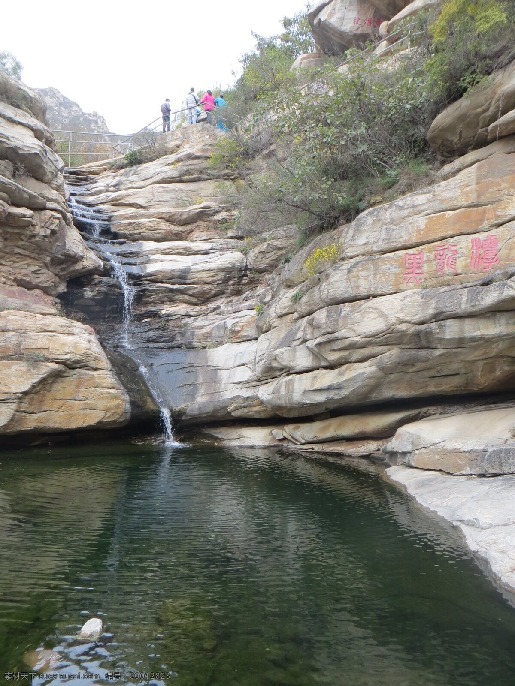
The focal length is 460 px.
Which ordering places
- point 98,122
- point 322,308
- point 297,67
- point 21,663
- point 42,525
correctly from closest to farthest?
1. point 21,663
2. point 42,525
3. point 322,308
4. point 297,67
5. point 98,122

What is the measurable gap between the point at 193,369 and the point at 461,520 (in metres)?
10.3

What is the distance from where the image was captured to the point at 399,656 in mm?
4137

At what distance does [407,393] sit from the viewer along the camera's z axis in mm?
11781

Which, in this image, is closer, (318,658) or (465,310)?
(318,658)

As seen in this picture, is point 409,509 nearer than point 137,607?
No

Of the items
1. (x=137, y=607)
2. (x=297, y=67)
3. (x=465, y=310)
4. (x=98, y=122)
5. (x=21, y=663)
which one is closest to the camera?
(x=21, y=663)

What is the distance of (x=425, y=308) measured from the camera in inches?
411

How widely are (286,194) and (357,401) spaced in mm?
7444

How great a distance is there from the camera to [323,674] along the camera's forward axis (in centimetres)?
388

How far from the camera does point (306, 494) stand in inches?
366

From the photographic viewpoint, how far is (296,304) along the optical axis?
13.8 metres

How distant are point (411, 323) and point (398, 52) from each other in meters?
10.6

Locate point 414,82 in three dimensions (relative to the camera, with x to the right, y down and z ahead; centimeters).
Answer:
(451, -751, 1323)

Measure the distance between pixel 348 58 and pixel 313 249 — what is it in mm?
5988

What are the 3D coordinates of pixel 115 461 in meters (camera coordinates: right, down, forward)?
(-3.78, 3.16, 12.23)

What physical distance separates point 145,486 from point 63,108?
275 ft

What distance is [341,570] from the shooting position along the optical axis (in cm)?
595

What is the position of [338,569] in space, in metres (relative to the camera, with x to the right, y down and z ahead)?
(1.06, 2.95, 5.98)

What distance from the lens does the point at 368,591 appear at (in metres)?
5.36

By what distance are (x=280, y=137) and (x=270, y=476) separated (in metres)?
12.6

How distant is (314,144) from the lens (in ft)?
46.5

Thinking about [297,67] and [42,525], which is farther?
[297,67]
